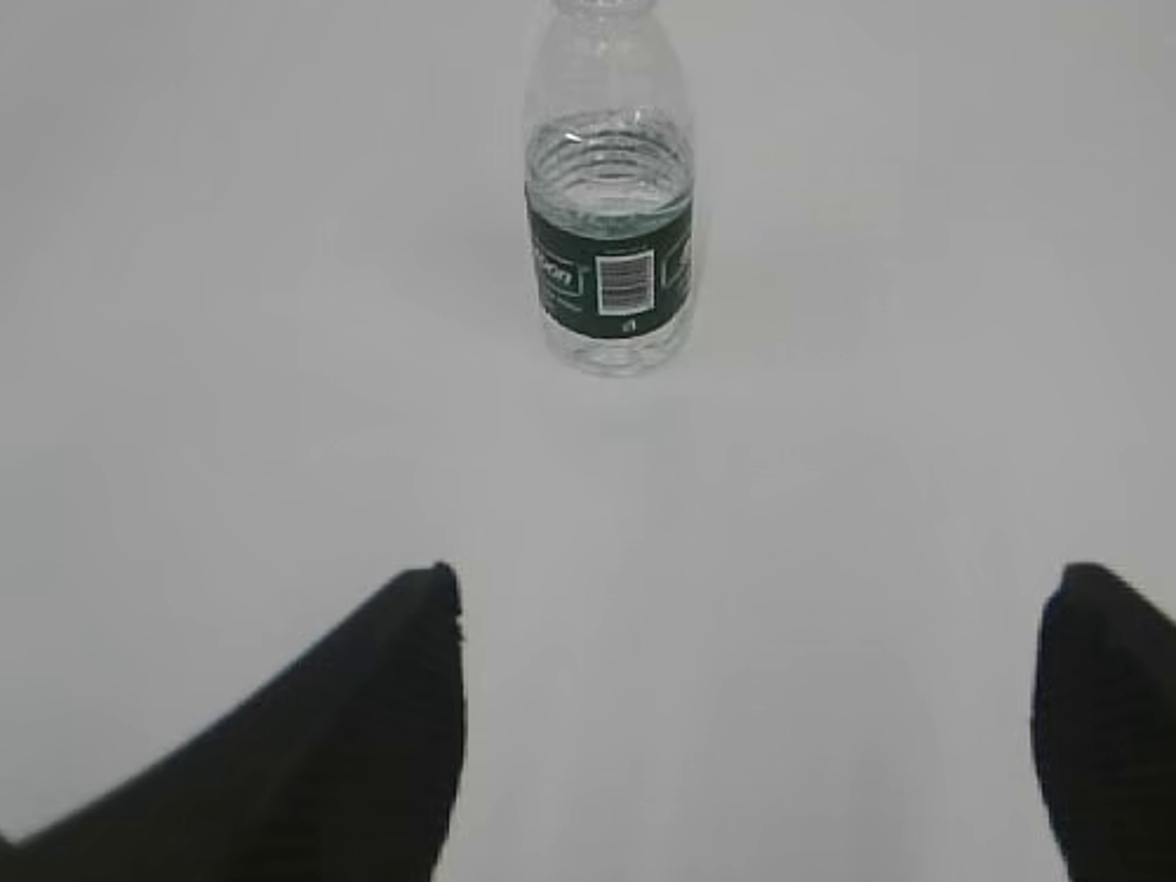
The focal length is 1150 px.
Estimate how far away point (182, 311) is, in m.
0.465
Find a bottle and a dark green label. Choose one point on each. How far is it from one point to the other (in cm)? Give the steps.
Bottle: pixel (605, 90), depth ~ 36.7 cm
Dark green label: pixel (605, 288), depth ~ 41.1 cm
Offset across the image ~ 6.0 cm
Depth offset = 41.1 - 36.7 = 4.4 cm
Total distance = sqrt(offset across the image**2 + depth offset**2) = sqrt(6.0**2 + 4.4**2) = 7.4 cm
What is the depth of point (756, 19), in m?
0.624
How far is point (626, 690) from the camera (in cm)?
37.5
